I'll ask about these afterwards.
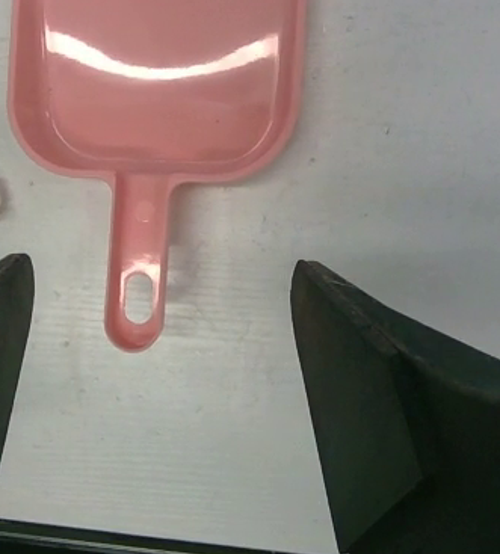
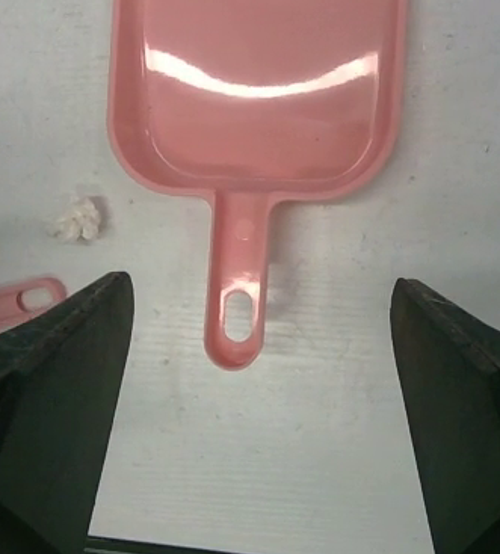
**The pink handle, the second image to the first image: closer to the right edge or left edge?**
left edge

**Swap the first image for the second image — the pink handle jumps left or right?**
right

